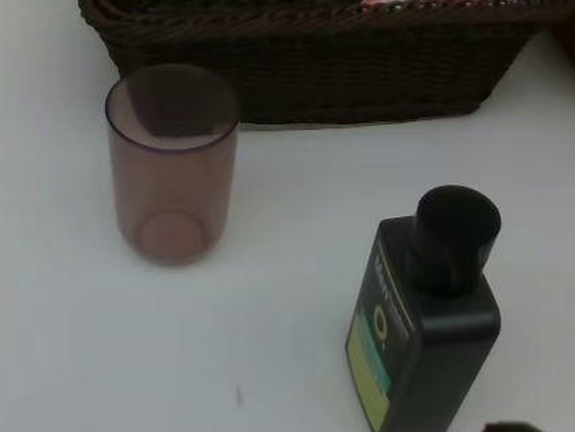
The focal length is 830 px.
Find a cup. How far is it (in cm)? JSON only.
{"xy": [170, 166], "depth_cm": 40.4}
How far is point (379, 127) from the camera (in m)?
0.56
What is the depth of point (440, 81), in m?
0.52
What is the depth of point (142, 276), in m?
0.47
